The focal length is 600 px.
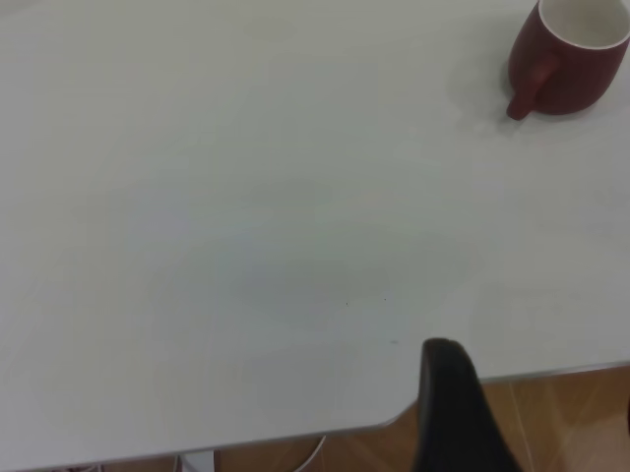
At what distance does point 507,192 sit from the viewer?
0.539 meters

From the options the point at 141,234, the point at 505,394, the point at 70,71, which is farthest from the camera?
the point at 505,394

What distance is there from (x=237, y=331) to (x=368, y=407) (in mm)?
119

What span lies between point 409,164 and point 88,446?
1.158 ft

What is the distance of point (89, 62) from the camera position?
60.7 cm

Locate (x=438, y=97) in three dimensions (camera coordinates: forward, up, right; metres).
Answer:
(0.585, 0.141, 0.113)

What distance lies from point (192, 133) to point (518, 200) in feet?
0.998

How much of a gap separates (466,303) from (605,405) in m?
1.244

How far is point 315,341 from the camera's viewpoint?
0.482m

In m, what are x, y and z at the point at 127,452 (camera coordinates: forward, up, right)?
(0.448, -0.155, -0.143)

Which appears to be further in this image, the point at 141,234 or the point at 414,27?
the point at 414,27

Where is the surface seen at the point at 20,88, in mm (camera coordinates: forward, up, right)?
(593, 152, -294)

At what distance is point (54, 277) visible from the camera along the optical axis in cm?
50.7

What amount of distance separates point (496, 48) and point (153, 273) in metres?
0.401

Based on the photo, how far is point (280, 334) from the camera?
0.485m

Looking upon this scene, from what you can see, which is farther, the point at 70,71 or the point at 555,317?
the point at 70,71

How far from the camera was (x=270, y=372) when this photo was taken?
1.549ft

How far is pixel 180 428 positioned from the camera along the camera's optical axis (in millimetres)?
455

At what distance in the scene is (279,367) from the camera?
1.554ft

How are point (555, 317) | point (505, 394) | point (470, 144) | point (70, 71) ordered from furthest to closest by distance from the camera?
point (505, 394) → point (70, 71) → point (470, 144) → point (555, 317)

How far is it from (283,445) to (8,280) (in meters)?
1.022

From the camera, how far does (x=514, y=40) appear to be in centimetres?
61.7

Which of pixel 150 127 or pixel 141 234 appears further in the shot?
pixel 150 127
